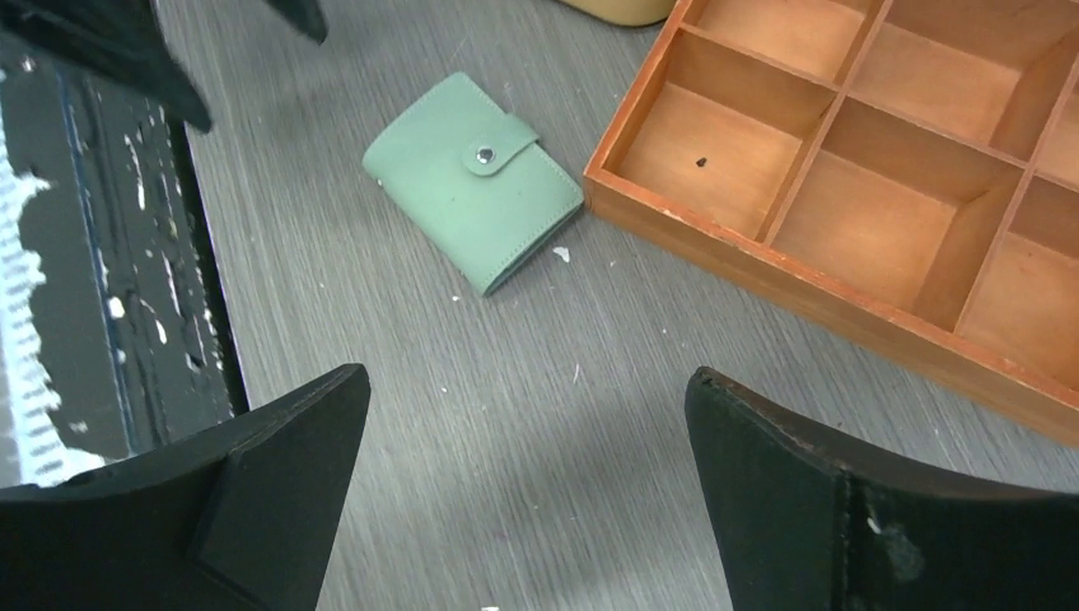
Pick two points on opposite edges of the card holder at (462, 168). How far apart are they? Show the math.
Actual size ≈ 8.0 cm
Opposite edges: (420, 228), (529, 127)
Size in the image = √((529 − 420)² + (228 − 127)²) = 149 px
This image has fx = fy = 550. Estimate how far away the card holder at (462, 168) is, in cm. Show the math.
Depth = focal length × actual size ÷ size in the image = 550 × 8.0 ÷ 149 = 29.5 cm
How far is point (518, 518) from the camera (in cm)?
27.7
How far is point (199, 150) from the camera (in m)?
0.334
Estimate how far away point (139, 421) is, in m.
0.304
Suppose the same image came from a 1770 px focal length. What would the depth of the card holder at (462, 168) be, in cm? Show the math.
Depth = focal length × actual size ÷ size in the image = 1770 × 8.0 ÷ 149 = 95.0 cm
